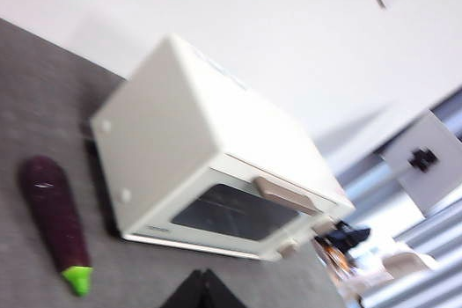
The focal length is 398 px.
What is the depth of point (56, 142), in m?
0.54
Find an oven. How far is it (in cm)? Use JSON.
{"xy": [178, 139], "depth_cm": 44.5}
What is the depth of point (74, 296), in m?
0.41
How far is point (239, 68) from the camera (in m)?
0.91
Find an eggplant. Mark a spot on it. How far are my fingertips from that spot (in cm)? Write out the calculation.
Where the fingertips would meet: pixel (205, 298), depth ≈ 12.3 cm
Eggplant: pixel (55, 215), depth ≈ 42.2 cm
Forward = object depth - fingertip depth = 42.2 - 12.3 = 29.9 cm
Right of the fingertips ≈ -15.5 cm
Down from the fingertips ≈ -1.6 cm
Distance = sqrt(forward^2 + right^2 + down^2) = sqrt(29.9^2 + (-15.5)^2 + (-1.6)^2) = 33.7 cm
